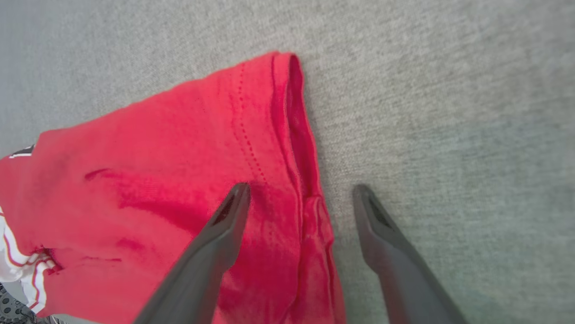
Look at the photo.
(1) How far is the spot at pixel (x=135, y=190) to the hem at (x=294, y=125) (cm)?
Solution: 10.5
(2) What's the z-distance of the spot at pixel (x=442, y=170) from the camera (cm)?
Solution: 8.1
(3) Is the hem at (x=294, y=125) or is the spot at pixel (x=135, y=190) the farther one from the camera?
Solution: spot at pixel (x=135, y=190)
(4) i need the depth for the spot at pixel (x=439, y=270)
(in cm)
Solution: 8.7
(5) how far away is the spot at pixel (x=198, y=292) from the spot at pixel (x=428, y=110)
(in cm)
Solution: 8.4
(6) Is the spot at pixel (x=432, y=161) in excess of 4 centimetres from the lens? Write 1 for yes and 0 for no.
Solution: 1
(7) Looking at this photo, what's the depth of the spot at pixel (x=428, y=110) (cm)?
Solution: 8.0
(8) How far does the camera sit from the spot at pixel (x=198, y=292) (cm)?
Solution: 6.6
